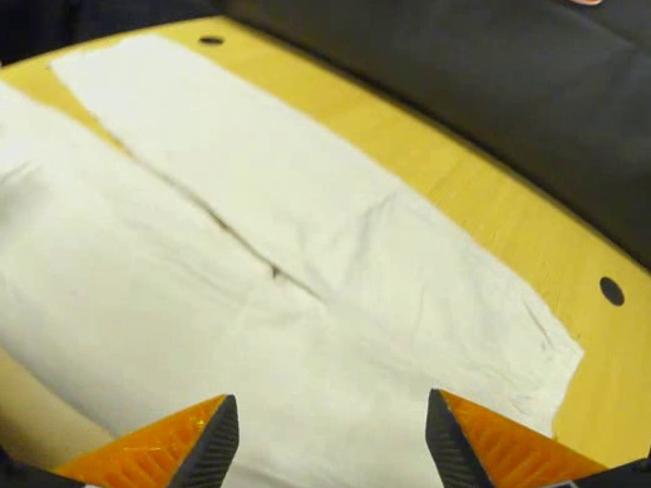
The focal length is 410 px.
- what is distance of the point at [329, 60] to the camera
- It's roughly 69.6 cm from the lens.
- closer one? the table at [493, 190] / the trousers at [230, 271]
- That would be the trousers.
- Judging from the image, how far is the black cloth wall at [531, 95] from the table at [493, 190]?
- About 18.4 cm.
